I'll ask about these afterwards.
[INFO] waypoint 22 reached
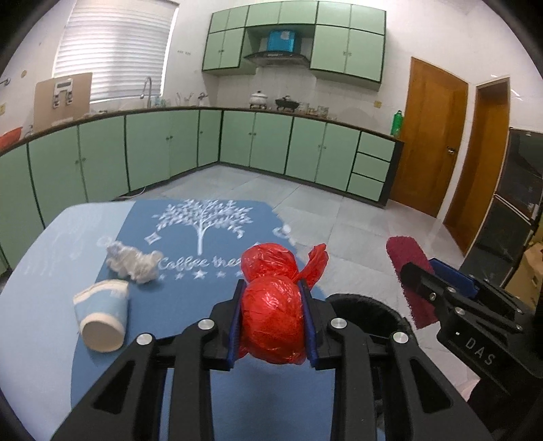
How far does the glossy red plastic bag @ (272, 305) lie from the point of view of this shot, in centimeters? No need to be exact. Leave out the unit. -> 9
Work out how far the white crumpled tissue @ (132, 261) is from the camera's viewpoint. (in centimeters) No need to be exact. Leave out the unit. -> 23
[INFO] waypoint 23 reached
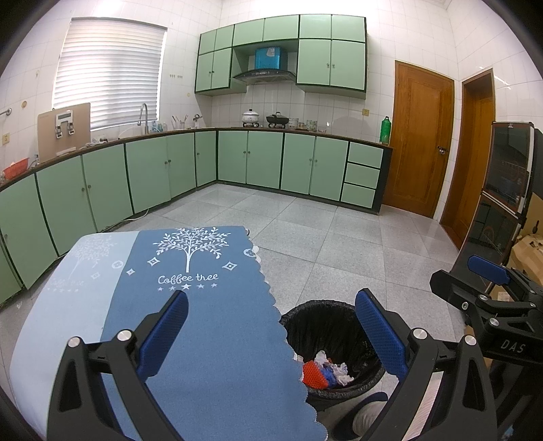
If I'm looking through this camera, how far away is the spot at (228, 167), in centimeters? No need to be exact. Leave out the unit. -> 260
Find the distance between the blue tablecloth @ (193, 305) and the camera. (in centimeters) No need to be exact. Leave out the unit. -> 34
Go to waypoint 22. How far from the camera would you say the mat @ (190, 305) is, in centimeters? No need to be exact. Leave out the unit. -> 23
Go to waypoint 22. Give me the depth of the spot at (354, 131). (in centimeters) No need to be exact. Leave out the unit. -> 178
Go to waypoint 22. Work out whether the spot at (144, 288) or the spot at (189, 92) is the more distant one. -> spot at (189, 92)
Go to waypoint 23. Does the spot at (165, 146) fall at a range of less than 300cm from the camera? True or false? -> True
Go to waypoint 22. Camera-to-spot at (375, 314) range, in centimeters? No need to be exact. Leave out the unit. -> 52
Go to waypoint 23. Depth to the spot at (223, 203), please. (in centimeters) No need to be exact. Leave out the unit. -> 213
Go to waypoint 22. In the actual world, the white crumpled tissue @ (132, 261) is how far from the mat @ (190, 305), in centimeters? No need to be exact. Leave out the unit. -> 10
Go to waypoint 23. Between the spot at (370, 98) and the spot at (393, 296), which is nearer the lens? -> spot at (393, 296)
